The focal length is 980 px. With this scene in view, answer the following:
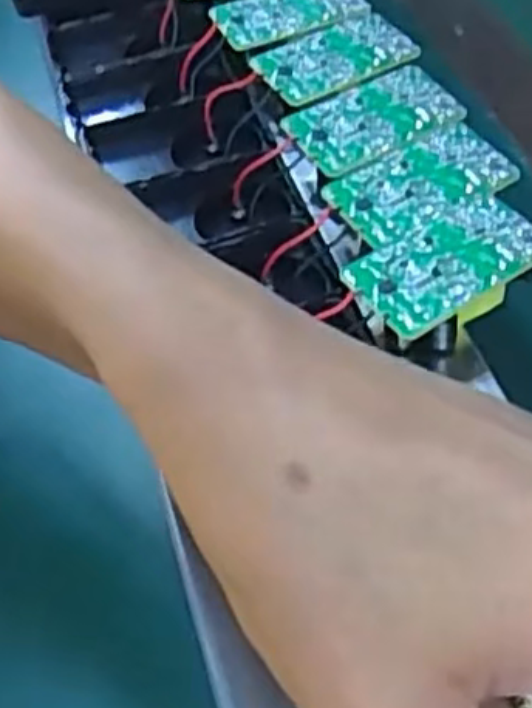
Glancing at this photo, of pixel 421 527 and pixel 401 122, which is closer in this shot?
pixel 421 527

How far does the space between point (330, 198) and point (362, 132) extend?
3.7 cm

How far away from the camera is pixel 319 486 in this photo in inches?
7.11

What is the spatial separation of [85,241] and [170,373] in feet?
0.16

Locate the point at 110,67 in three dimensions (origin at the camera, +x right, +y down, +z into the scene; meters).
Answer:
(-0.068, -0.128, 0.442)

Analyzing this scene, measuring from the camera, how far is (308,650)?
185 millimetres

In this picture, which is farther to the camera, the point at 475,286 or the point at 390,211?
the point at 390,211

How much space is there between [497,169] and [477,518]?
0.20 m

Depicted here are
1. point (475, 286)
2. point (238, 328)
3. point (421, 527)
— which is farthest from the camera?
point (475, 286)

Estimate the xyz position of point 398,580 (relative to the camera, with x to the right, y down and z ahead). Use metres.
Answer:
(0.024, 0.040, 0.176)

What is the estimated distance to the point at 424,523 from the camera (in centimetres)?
17.4

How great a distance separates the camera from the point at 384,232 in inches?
13.00

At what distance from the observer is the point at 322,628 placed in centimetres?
18.1

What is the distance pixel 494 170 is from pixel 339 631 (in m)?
0.21

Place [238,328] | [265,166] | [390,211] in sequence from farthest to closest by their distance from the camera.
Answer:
[265,166]
[390,211]
[238,328]

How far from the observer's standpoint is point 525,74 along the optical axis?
53.4cm

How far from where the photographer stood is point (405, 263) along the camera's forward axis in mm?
316

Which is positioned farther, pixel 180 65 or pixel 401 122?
pixel 180 65

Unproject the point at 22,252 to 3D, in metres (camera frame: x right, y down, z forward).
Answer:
(-0.055, -0.024, 0.234)

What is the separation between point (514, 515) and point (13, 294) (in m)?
0.13

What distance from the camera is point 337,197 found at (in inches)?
13.58

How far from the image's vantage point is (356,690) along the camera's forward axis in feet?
0.59

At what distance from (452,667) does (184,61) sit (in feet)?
1.06
